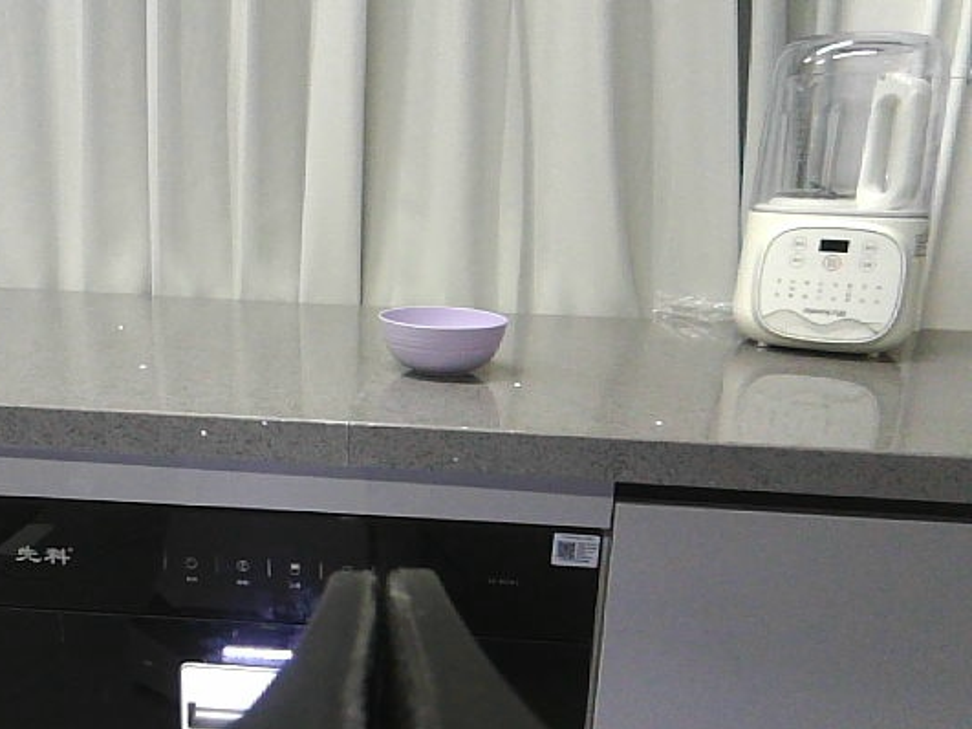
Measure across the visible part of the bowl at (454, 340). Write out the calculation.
Real span ≈ 11.2 cm
Edge pixels: (387, 340), (500, 340)
Span in pixels = 500 - 387 = 113 px
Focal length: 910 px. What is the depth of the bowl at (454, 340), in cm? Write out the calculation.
Depth = focal length × real span / span in pixels = 910 × 11.2 / 113 = 90.2 cm
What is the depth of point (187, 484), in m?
0.799
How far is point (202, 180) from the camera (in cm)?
136.3
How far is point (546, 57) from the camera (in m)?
1.296
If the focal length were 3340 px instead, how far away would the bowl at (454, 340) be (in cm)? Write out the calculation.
Depth = focal length × real span / span in pixels = 3340 × 11.2 / 113 = 331.0 cm
